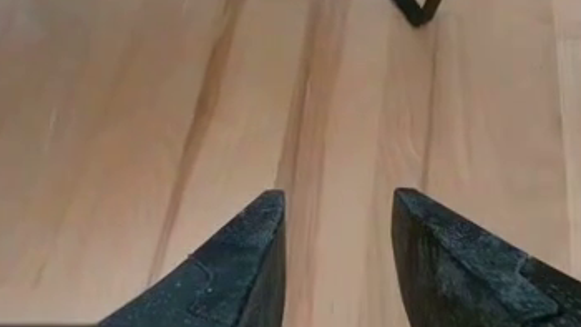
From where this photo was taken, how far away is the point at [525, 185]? ~260 millimetres
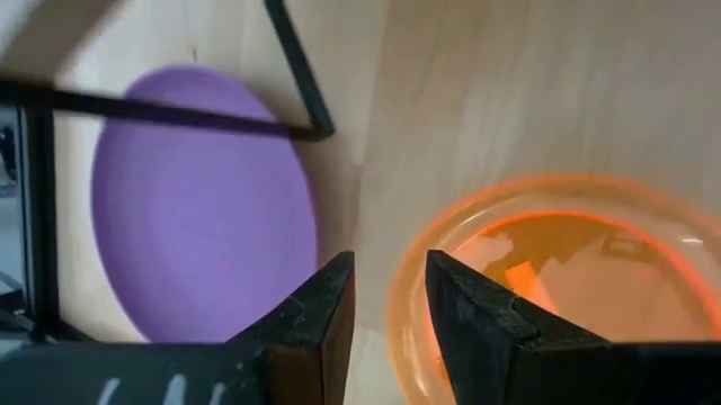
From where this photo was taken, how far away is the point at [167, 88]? ~249 millimetres
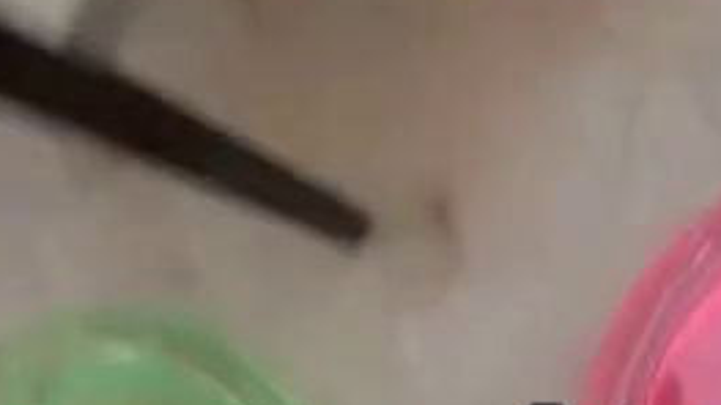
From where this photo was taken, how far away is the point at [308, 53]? ~272 millimetres
